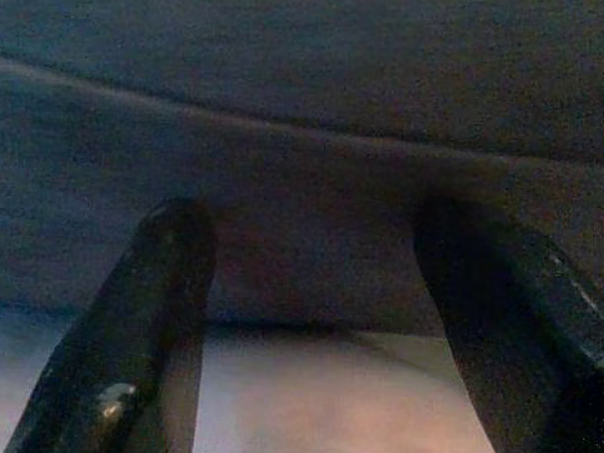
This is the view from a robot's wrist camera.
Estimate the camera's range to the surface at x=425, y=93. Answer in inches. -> 3.2 in from the camera.
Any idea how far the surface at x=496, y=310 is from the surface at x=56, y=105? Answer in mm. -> approx 79 mm
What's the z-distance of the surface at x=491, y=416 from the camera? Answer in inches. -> That's 3.0 in.
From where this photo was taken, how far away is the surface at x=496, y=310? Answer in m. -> 0.072 m from the camera.
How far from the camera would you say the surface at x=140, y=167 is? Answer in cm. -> Maybe 9.4 cm.
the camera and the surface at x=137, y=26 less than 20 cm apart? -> Yes.
